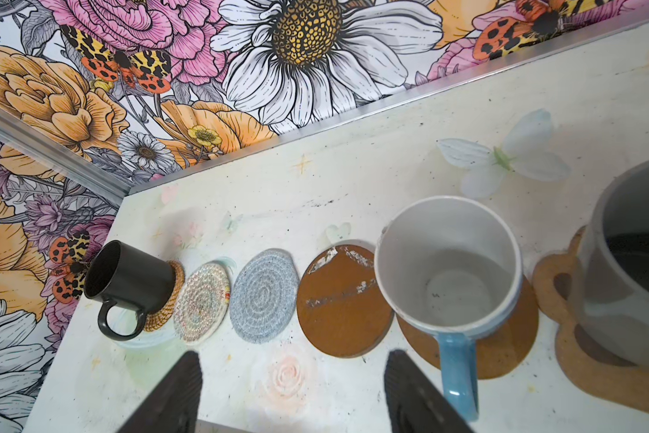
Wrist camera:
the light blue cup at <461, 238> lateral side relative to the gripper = right
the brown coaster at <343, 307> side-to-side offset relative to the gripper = right: 5.6 cm
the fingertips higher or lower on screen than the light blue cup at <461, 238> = lower
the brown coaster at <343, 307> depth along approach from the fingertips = 16.6 cm
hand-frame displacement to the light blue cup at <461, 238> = right: 13.1 cm, down: 4.0 cm, forward: 12.5 cm
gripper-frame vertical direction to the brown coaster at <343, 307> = down
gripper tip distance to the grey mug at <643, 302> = 15.7 cm
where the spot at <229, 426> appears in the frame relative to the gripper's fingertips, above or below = below
